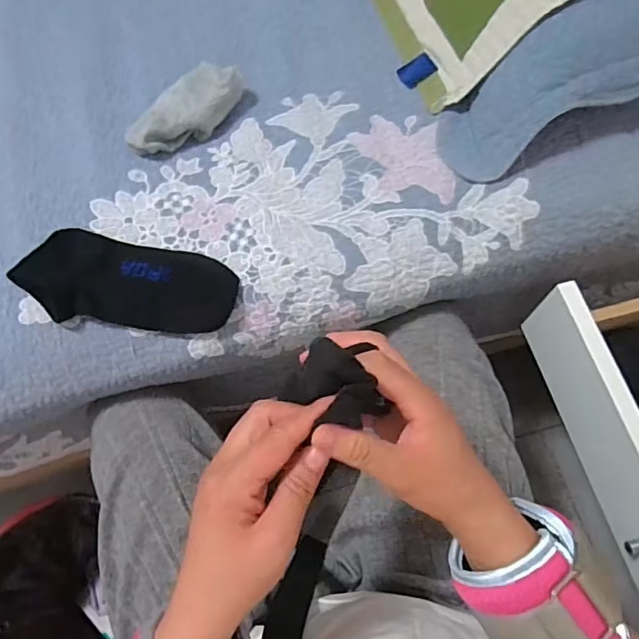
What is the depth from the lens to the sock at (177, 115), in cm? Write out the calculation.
Opposite edges: (234, 66), (145, 155)
Actual span across the view ≈ 12.7 cm
Apparent span = √((234 − 145)² + (155 − 66)²) = 126 px
Focal length ≈ 530 px
Depth = focal length × actual span / apparent span = 530 × 12.7 / 126 = 53.4 cm
